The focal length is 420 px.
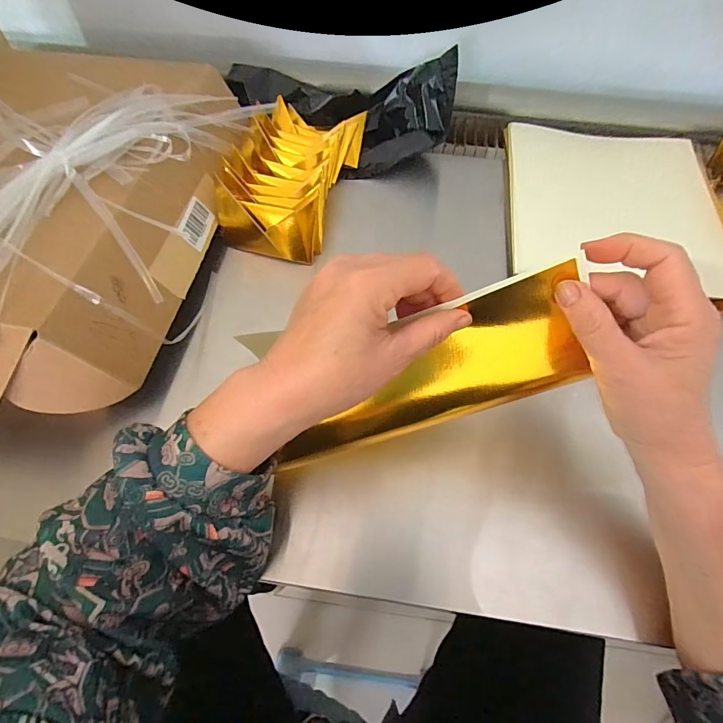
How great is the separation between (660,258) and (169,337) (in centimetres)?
36.1

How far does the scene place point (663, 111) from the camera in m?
0.508

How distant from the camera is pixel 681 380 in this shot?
8.93 inches

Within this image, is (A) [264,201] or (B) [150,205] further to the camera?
(A) [264,201]

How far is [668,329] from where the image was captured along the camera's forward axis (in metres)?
0.233

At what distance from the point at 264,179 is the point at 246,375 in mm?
297

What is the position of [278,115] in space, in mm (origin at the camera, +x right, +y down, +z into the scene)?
(-98, -289, 499)

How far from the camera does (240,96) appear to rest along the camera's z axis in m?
0.498

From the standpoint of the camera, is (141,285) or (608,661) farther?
(608,661)

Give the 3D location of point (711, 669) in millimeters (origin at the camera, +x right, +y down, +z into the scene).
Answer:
(203, 179, 246)

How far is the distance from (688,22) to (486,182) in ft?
0.878

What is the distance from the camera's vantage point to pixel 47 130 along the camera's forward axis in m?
0.374

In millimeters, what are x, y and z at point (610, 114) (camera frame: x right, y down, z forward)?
(309, -307, 526)

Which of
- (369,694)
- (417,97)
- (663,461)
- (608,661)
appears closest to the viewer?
(663,461)

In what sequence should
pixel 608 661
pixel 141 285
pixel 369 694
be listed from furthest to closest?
pixel 369 694, pixel 608 661, pixel 141 285

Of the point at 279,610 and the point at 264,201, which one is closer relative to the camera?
the point at 264,201

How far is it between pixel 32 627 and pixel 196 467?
11.4 cm

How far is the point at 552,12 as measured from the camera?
0.505m

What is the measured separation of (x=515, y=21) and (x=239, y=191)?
1.332ft

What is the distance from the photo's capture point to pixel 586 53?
1.708 ft

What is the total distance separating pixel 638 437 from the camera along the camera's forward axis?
0.793ft

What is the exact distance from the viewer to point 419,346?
24.8 cm

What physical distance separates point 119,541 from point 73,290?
18.3 cm
